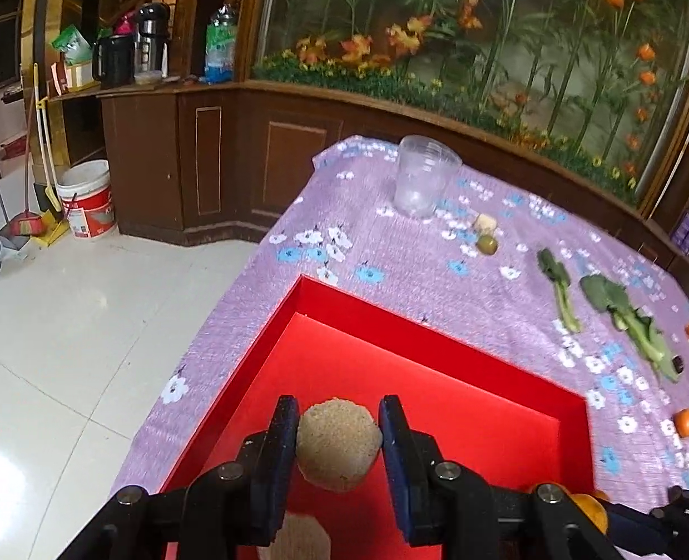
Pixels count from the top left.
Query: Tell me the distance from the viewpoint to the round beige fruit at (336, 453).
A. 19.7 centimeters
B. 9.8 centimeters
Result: B
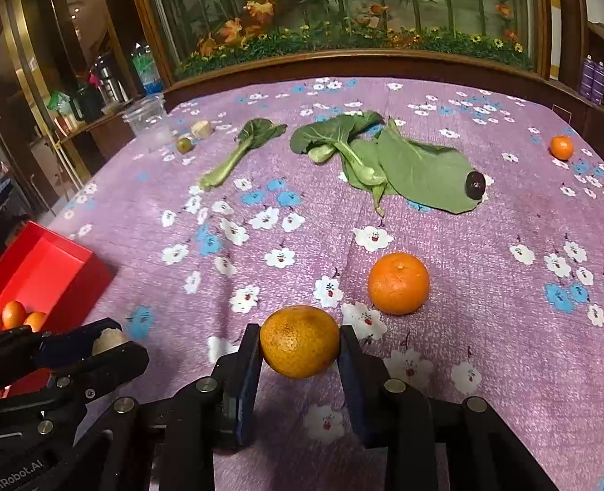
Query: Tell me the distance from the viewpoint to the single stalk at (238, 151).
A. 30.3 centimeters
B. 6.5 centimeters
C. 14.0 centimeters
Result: A
